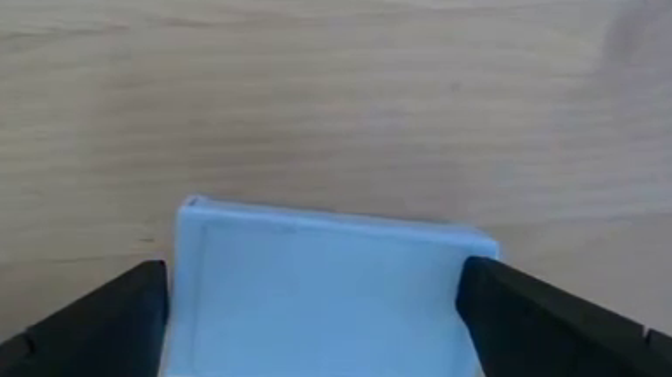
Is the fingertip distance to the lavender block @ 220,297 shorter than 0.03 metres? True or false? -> true
